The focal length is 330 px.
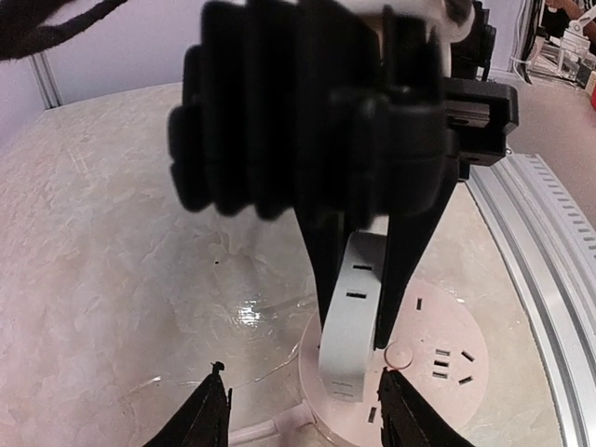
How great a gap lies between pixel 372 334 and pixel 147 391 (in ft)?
0.465

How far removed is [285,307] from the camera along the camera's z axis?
0.669ft

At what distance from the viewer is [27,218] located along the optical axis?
11.05 inches

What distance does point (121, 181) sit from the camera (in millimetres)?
313

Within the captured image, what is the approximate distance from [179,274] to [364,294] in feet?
0.523

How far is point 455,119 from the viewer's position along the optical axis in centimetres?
10.0

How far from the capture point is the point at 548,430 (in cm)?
12.7

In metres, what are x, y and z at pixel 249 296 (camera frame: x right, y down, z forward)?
(-0.033, 0.048, 0.211)

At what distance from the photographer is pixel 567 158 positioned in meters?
0.316

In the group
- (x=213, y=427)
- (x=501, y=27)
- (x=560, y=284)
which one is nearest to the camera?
(x=213, y=427)

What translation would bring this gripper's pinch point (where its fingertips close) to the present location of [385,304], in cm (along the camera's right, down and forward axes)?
(3.1, -2.1, 2.4)

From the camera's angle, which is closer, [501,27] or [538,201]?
[538,201]

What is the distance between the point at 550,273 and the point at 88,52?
2.685 ft

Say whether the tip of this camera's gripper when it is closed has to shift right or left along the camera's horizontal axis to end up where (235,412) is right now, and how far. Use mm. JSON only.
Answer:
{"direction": "left", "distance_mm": 36}

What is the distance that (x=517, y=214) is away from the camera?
9.92 inches

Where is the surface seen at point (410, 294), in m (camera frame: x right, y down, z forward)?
(0.061, 0.039, 0.171)

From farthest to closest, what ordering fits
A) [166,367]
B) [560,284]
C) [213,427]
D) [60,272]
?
[60,272], [560,284], [166,367], [213,427]

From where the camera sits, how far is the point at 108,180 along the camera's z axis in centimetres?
31.6

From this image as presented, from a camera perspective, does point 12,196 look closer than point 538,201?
No

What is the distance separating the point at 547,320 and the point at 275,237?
212 millimetres

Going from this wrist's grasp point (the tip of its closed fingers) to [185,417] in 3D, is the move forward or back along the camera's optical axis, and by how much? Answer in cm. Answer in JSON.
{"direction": "back", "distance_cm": 2.7}

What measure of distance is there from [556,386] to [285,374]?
17.4 centimetres

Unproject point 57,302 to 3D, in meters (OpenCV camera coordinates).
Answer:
(-0.191, 0.062, 0.206)

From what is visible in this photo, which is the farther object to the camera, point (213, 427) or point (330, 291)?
point (330, 291)

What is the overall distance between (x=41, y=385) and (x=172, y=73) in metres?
0.590

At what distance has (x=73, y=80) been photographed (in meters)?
0.565

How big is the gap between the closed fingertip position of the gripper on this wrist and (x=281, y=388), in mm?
84
